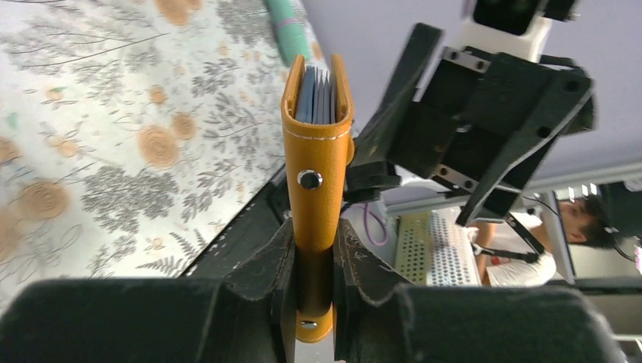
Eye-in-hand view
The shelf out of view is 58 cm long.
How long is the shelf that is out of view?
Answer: 58 cm
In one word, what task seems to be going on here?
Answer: Grasping
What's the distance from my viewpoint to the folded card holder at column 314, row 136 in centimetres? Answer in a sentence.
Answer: As far as I can tell, the folded card holder at column 314, row 136 is 8.2 cm from the camera.
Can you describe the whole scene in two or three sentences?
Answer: Black gripper fingers hold an orange-brown folded item with a metal snap and thin sheets or cards showing at its open end. Beneath it is a pale surface printed with leaves and round tan flowers, and another black mechanical device is at the upper right. A dark-haired person in a light top and a light-coloured keyboard-like object are in the background at the right.
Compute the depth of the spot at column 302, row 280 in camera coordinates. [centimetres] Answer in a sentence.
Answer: The spot at column 302, row 280 is at a depth of 11.6 cm.
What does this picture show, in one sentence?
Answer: A wrist or gripper camera view shows black gripper fingers holding an orange-brown folded holder above a table with a floral-patterned cover, with a person in the background.
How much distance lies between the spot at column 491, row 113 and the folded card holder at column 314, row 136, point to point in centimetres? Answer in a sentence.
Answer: The 3D distance between the spot at column 491, row 113 and the folded card holder at column 314, row 136 comes to 18.0 cm.
